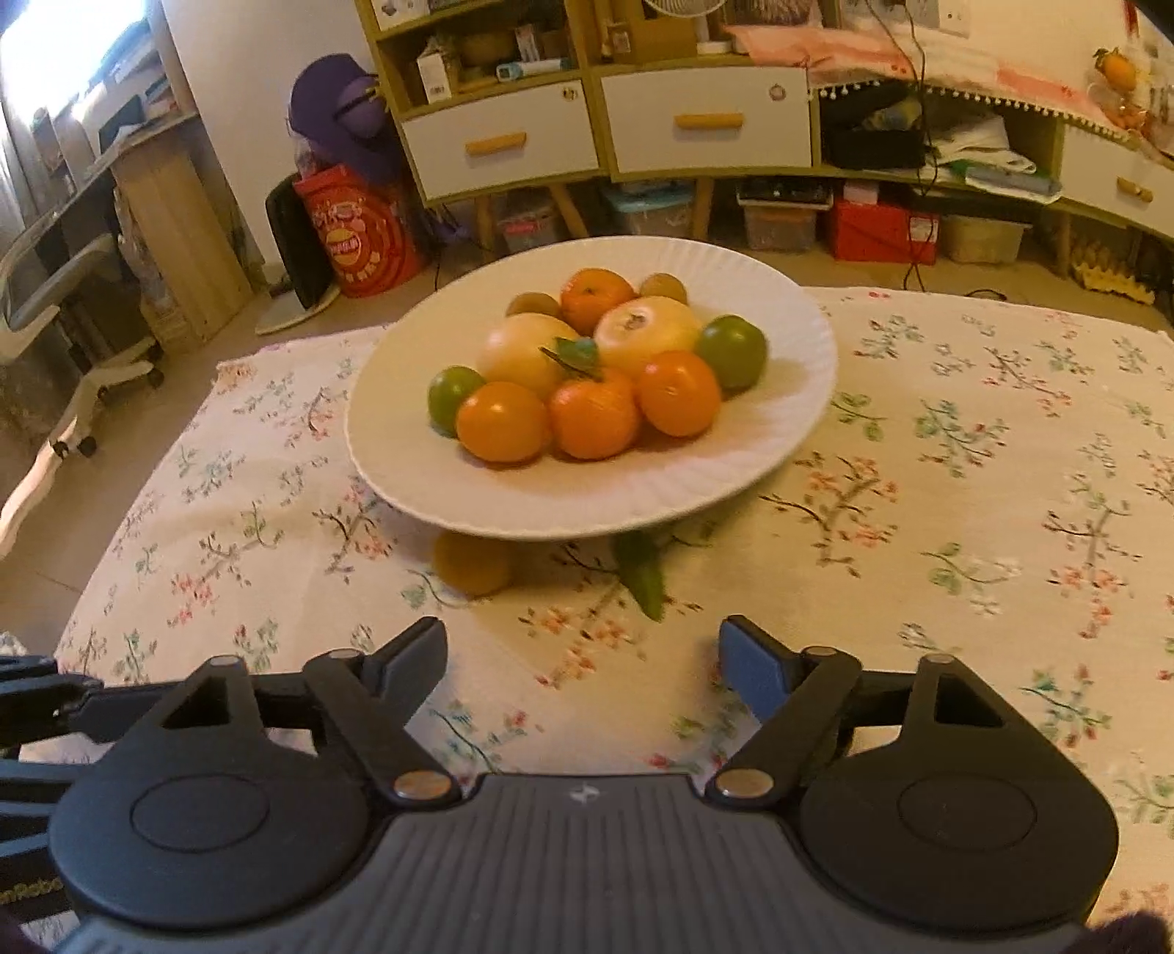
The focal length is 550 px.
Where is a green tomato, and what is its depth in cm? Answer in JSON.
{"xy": [454, 382], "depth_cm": 21.5}
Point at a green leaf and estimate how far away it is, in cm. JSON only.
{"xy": [637, 558], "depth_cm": 19.2}
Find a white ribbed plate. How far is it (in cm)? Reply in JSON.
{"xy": [422, 472], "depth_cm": 19.8}
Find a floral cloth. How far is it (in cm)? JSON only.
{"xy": [976, 501], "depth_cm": 17.4}
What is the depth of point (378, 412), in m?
0.225
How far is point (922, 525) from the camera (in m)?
0.174
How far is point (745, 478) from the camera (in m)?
0.159
